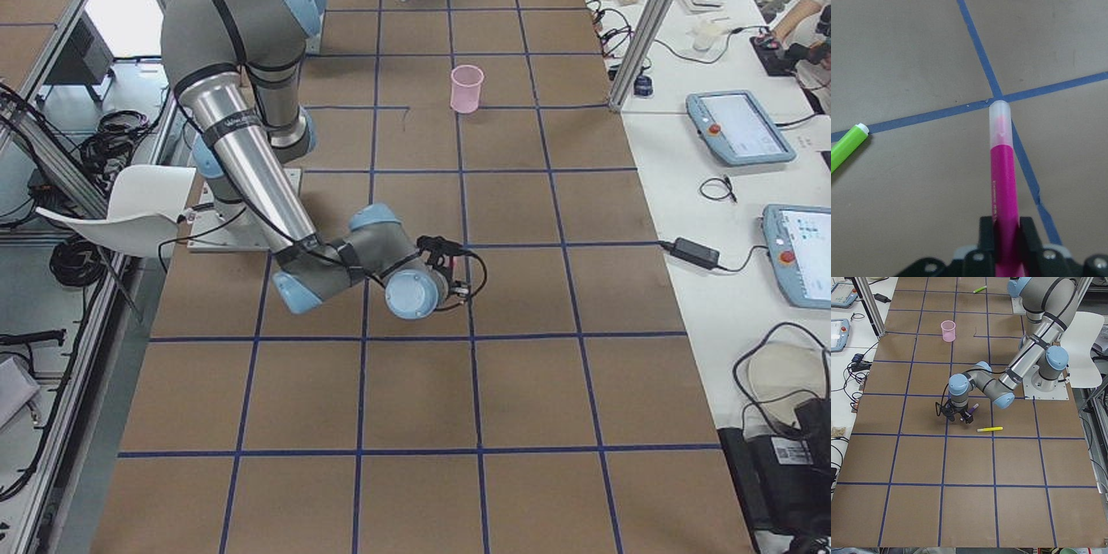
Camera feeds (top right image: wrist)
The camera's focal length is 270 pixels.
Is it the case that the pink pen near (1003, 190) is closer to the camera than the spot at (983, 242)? nope
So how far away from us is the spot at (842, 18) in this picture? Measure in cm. That's 33.4 centimeters.
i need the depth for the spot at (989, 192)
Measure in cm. 24.6 centimeters from the camera.
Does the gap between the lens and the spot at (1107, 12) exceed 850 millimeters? nope
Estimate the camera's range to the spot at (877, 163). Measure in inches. It's 10.1 inches away.
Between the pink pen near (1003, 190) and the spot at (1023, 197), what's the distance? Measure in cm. Approximately 10.0 centimeters.
